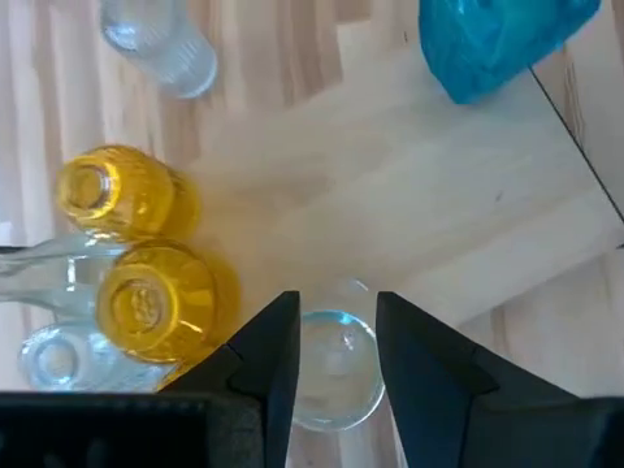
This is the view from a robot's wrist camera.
(1) Is the distance from the camera to pixel column 358, row 272 smaller than the distance from the camera to pixel column 553, row 42? (Y/N)
Solution: N.
(2) Measure how far pixel column 575, row 130 and pixel column 224, row 170 are from each other. [inches]
Solution: 11.0 inches.
(3) Pixel column 402, row 24 is how far from the camera? [inches]
Solution: 14.2 inches.
(4) What's the distance from my viewpoint to pixel column 139, row 220? [inches]
Solution: 9.7 inches.
(5) Depth estimate for pixel column 224, row 170, please. [inches]
Solution: 12.6 inches.
